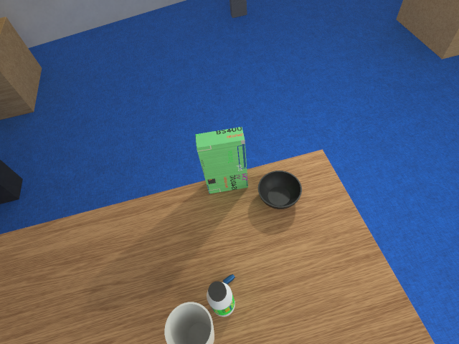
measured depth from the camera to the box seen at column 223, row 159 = 64 centimeters
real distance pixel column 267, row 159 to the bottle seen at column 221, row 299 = 119 centimeters
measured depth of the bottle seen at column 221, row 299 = 50 centimeters
